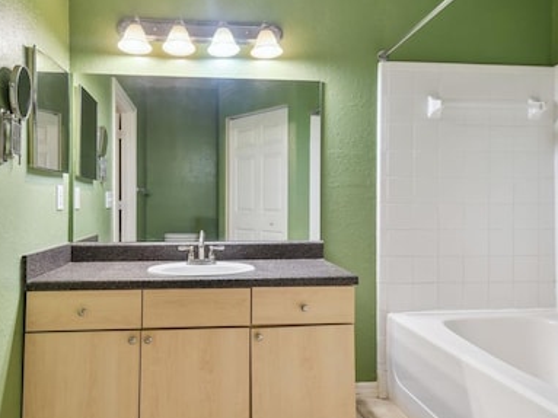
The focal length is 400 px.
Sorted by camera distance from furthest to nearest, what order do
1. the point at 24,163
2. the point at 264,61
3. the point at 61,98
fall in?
the point at 264,61 > the point at 61,98 > the point at 24,163

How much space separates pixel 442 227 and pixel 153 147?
1.64 meters

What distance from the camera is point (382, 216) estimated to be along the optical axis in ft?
7.48

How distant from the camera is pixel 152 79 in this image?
81.1 inches

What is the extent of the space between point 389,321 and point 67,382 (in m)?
1.61

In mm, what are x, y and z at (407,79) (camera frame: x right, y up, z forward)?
(694, 714, 2307)

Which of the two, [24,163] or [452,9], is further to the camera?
[452,9]

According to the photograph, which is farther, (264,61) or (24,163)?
(264,61)

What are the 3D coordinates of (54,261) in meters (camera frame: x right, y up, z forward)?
(-1.01, -0.24, 1.72)

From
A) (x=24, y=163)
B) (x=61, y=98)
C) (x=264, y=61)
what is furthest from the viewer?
(x=264, y=61)

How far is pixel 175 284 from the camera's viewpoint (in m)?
1.54

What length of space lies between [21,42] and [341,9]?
1604 mm

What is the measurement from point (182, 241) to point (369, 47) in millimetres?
1468

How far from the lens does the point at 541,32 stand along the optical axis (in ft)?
8.06

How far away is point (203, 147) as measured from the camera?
2081 mm

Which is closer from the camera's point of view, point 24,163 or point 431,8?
point 24,163

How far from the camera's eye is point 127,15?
2.04 metres

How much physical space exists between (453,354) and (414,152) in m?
1.09

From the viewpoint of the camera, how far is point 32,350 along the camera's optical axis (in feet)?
4.76

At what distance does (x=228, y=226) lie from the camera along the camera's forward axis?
2.11 m

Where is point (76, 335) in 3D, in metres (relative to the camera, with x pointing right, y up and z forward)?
(-0.78, -0.49, 1.48)

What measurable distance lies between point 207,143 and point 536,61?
1.95 metres

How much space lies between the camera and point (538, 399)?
1.32m
